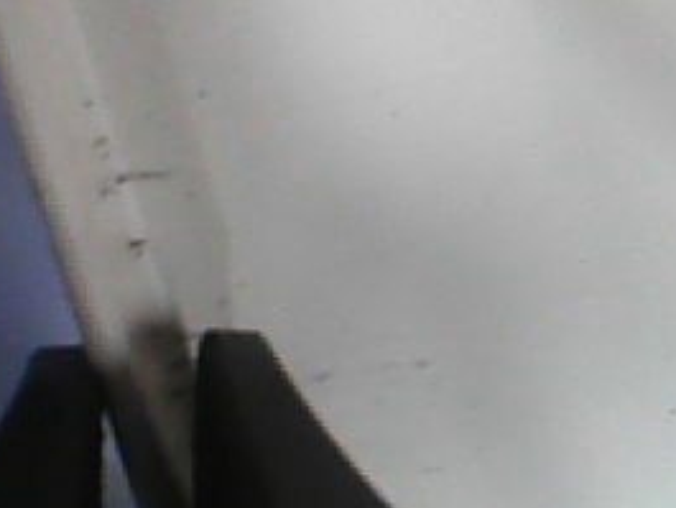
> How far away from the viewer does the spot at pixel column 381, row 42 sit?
The spot at pixel column 381, row 42 lies at roughly 0.132 m from the camera.
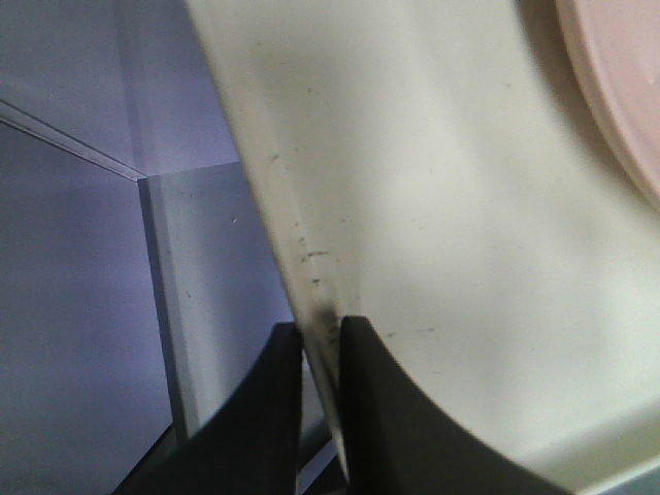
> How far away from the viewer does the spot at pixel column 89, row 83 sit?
The spot at pixel column 89, row 83 lies at roughly 0.533 m from the camera.
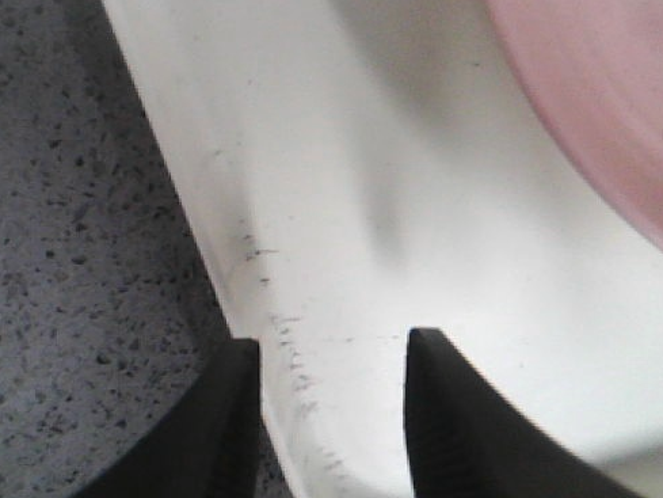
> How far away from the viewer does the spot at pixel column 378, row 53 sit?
The spot at pixel column 378, row 53 lies at roughly 0.152 m from the camera.
